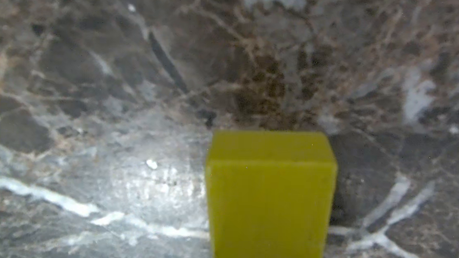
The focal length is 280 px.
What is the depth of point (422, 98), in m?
0.079
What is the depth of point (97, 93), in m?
0.078
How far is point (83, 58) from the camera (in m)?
0.074
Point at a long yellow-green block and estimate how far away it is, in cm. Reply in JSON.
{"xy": [271, 173], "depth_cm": 6.3}
